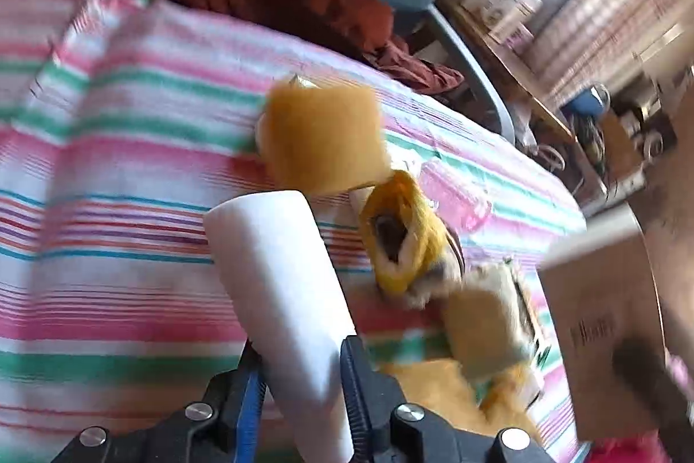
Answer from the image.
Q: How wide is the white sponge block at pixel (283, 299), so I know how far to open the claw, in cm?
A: 3.5 cm
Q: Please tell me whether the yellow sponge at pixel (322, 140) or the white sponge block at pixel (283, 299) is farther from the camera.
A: the yellow sponge
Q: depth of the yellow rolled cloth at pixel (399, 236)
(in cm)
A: 17.9 cm
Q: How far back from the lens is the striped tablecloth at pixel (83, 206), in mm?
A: 146 mm
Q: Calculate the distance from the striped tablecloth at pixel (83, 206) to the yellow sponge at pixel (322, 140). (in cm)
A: 12.0 cm
